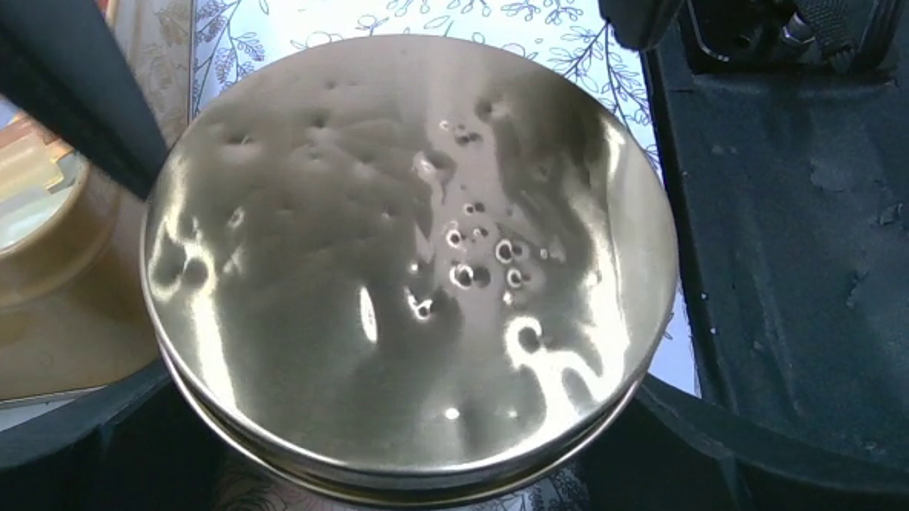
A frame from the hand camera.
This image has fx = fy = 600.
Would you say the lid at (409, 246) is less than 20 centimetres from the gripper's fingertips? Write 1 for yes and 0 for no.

1

